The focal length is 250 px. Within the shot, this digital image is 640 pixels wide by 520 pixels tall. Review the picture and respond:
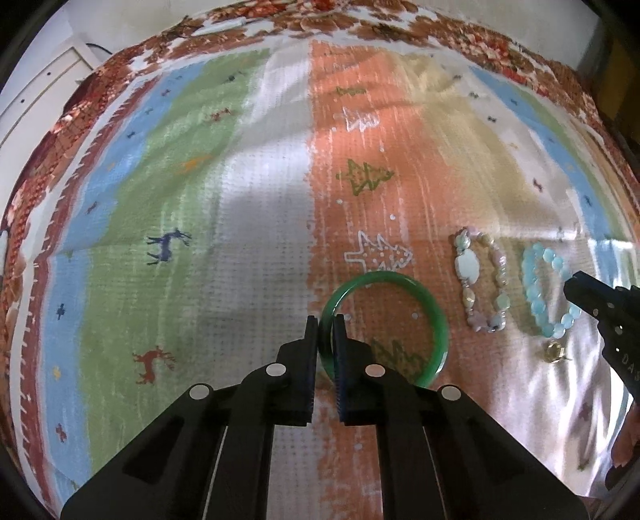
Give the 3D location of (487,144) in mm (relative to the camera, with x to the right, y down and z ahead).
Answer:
(173, -126, 195)

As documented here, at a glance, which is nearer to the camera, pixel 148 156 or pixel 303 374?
pixel 303 374

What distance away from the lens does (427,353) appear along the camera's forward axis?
0.12 m

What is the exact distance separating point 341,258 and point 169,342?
11.6 cm

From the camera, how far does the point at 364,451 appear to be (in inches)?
3.89

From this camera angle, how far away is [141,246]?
0.469ft

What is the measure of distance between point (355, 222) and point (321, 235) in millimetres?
24

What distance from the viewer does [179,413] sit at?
52mm

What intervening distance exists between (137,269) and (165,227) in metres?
0.04

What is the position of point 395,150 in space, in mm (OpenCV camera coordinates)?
(59, -95, 183)

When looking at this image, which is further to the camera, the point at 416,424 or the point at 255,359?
the point at 255,359

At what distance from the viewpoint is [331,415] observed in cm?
10.7

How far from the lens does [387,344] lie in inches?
4.96

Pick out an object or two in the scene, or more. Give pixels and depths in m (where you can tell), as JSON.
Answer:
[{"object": "patterned cloth", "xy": [240, 240], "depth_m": 0.147}, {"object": "light blue bead bracelet", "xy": [531, 292]}, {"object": "green bangle", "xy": [437, 320]}, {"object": "pastel bead bracelet", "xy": [465, 268]}]

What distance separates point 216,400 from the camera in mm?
64

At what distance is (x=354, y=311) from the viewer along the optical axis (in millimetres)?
133

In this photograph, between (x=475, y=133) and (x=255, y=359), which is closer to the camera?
(x=255, y=359)

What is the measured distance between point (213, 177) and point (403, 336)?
171 mm
